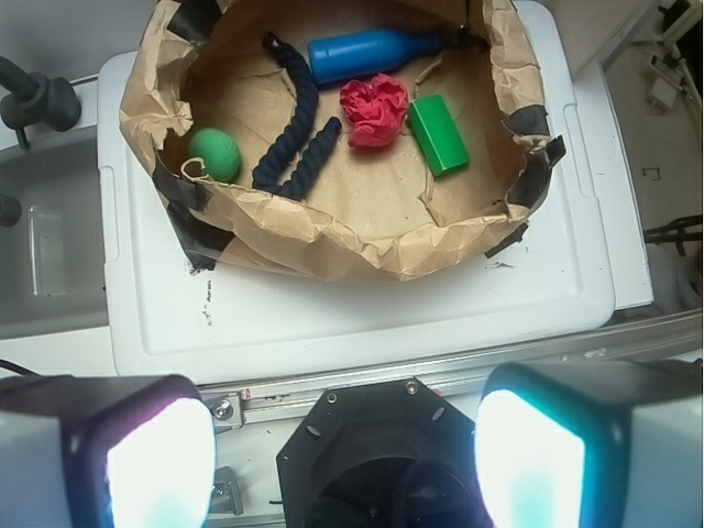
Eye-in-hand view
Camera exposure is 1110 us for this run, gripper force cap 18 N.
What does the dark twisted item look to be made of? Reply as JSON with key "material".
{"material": "rope or braided fabric"}
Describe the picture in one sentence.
A wrist or gripper camera looks down on an open brown paper bag patched with black tape, holding a blue bottle, a dark twisted rope, a crumpled red wad, a green block and a green ball.
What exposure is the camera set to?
1110 us
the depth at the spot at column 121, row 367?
291 millimetres
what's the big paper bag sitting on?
a white plastic lid or bin
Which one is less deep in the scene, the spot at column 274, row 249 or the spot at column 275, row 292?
the spot at column 274, row 249
